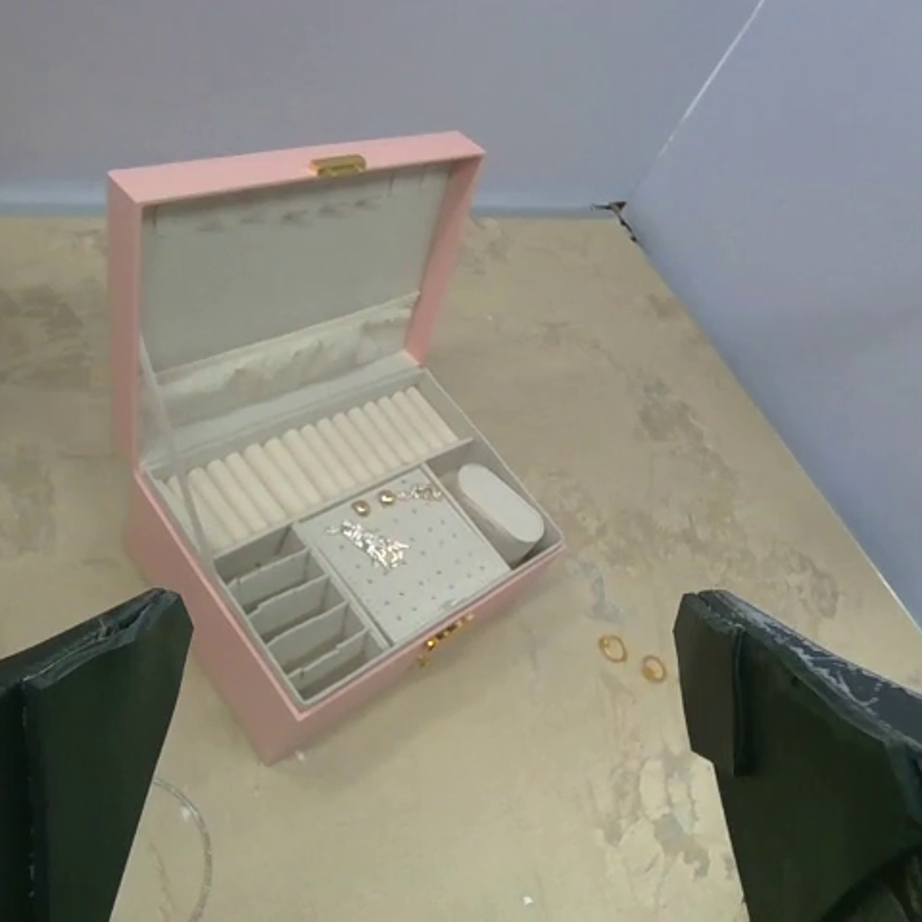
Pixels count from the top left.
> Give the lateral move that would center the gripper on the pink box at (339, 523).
Around 0.082 metres to the left.
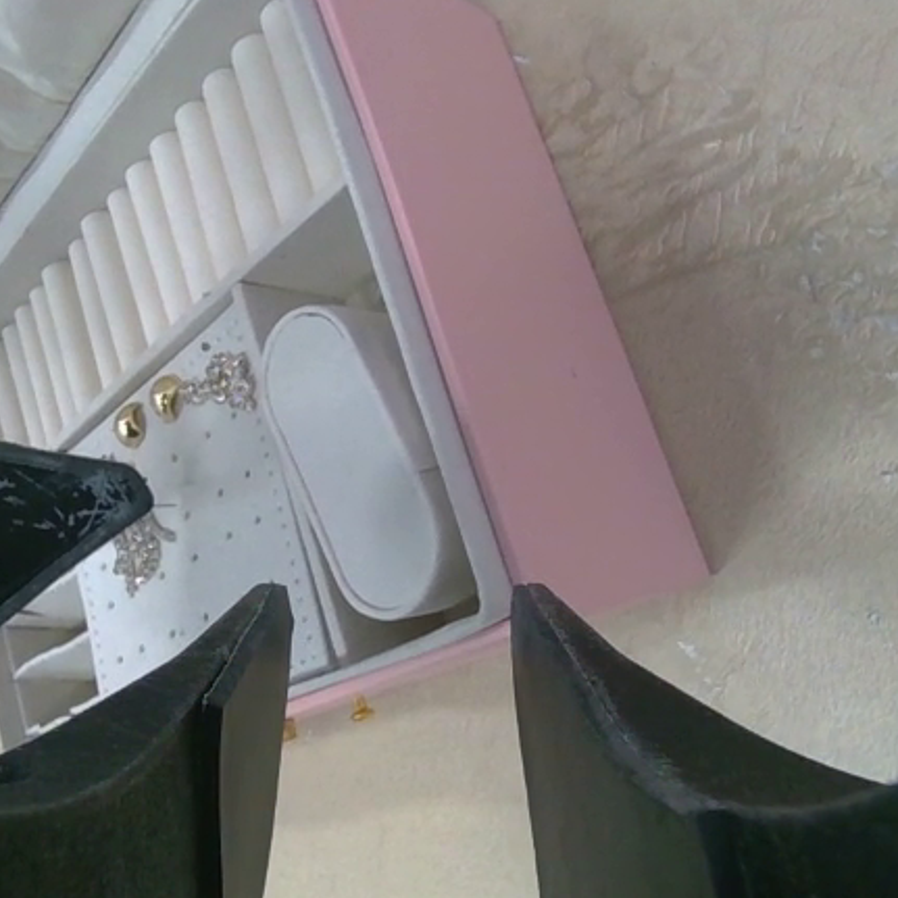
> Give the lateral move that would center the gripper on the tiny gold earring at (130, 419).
Around 0.078 metres to the left.
